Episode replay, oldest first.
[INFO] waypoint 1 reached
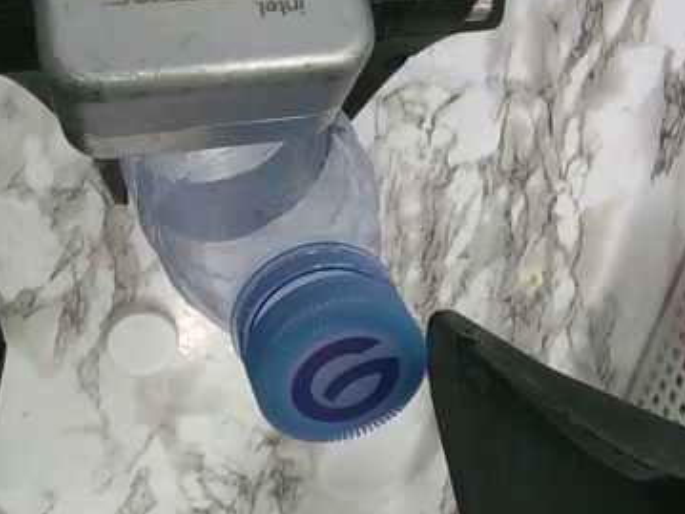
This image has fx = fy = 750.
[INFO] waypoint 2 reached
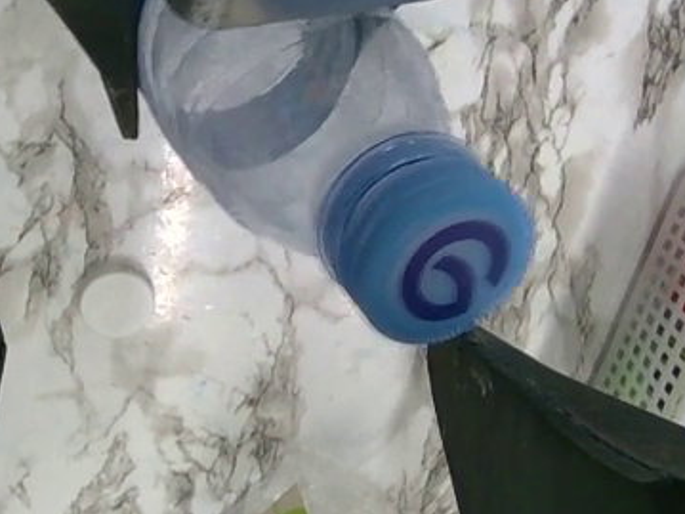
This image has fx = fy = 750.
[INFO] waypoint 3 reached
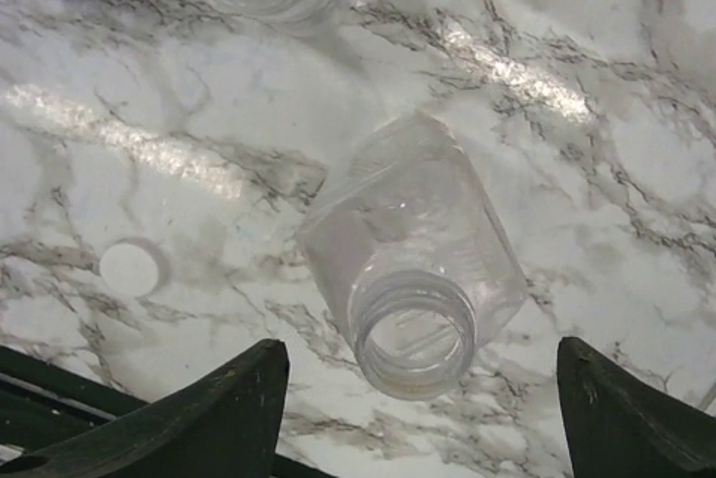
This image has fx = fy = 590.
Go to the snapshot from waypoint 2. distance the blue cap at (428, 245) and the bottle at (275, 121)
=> ~4.2cm
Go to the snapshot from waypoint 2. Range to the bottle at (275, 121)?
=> Roughly 14.2cm.
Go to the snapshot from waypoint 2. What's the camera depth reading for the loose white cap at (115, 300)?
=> Maybe 39.0cm.
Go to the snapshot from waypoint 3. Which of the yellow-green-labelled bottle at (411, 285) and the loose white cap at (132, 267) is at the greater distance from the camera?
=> Looks like the loose white cap.
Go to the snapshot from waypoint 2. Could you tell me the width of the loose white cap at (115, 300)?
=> The loose white cap at (115, 300): about 3.8cm.
